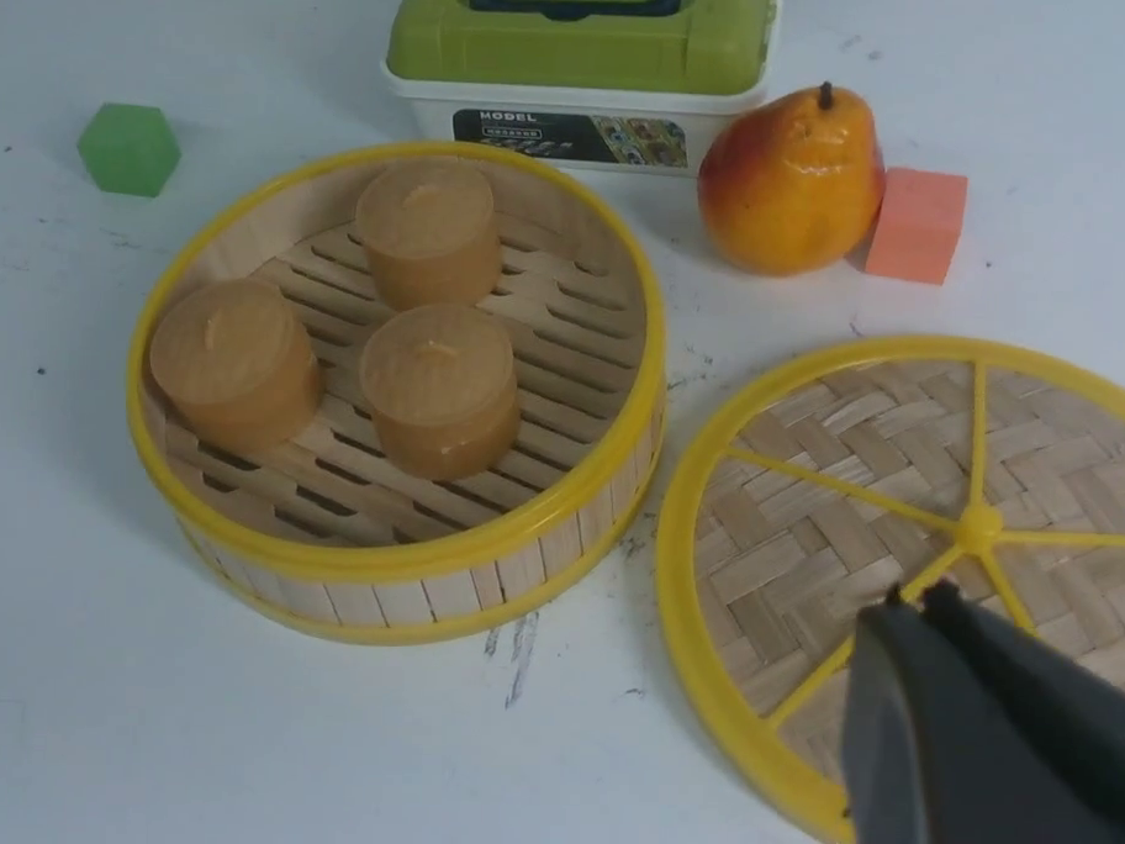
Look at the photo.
Input: For a close-range photo scan at the same distance, which of the basket at pixel column 376, row 555 or the lid at pixel column 437, row 367 would take fewer shots to cover completely?
Output: the lid
Input: Could a hand that only just wraps around the lid at pixel column 437, row 367 manage to wrap around the basket at pixel column 376, row 555?
Output: no
